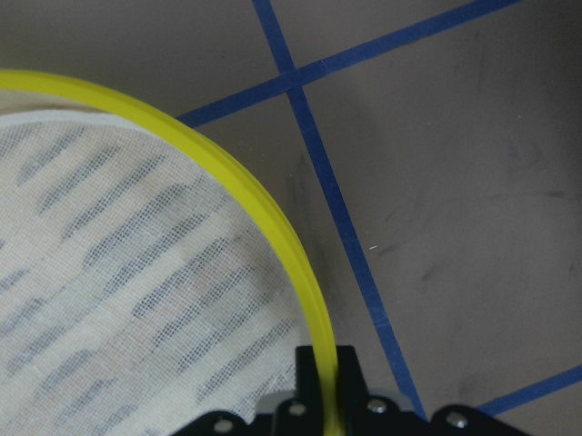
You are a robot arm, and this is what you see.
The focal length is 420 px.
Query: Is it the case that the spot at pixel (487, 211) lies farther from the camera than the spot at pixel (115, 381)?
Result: Yes
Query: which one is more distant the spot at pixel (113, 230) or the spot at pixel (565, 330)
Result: The spot at pixel (565, 330)
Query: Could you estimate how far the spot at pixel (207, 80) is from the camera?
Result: 256 millimeters
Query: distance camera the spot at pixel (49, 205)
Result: 167 millimeters
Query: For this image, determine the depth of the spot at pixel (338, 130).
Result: 259 millimeters
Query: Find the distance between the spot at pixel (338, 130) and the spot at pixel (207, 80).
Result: 86 millimeters
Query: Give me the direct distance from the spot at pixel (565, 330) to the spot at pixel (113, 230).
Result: 273 millimeters
